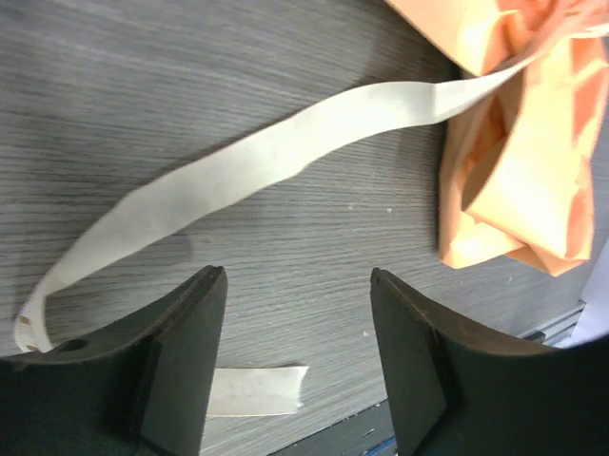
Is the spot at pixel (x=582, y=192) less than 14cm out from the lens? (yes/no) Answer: No.
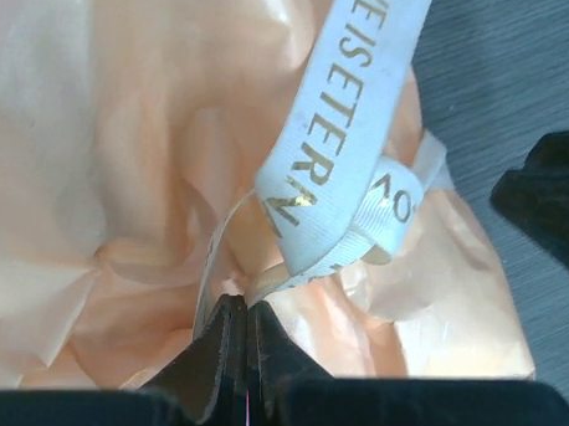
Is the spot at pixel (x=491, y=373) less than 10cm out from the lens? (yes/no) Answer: No.
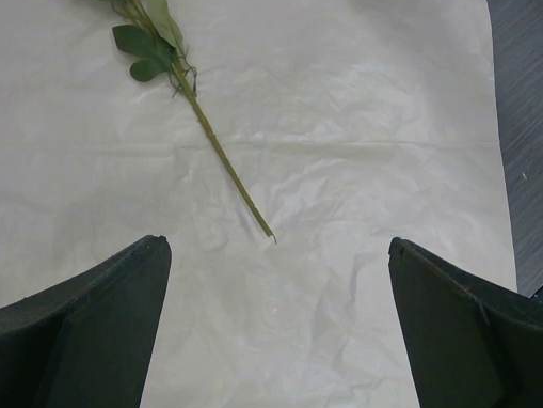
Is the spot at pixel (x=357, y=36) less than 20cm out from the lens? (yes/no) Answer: No.
